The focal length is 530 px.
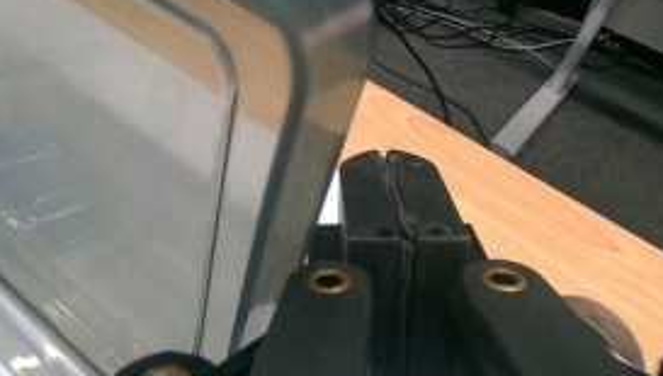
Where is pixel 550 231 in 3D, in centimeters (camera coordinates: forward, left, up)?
(28.5, -11.8, -2.3)

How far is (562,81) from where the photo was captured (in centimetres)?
147.4

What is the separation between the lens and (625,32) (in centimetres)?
136.4

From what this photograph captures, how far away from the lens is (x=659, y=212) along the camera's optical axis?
4.219 feet

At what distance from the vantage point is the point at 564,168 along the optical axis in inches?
52.34

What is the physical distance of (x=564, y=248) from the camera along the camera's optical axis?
27.9 cm

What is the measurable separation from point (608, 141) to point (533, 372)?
1.579 m

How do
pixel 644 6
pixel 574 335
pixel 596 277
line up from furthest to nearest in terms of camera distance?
pixel 644 6 → pixel 596 277 → pixel 574 335

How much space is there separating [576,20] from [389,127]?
1.819m

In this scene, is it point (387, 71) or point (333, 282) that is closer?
point (333, 282)

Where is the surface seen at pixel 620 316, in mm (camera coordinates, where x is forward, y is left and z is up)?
(256, -140, -62)

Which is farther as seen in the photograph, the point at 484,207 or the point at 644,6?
the point at 644,6

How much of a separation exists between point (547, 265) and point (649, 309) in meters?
0.053

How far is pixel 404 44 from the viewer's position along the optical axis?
1.575m

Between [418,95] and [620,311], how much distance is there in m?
1.221

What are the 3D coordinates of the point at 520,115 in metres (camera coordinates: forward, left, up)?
(1.411, -0.511, 0.198)

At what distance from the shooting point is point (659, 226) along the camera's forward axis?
1.252 meters

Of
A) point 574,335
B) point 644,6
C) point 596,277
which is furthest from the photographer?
point 644,6

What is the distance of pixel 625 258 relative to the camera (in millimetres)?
281

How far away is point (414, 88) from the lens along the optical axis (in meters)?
1.446

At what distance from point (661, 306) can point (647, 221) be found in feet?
3.790

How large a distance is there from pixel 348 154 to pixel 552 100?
4.429 ft
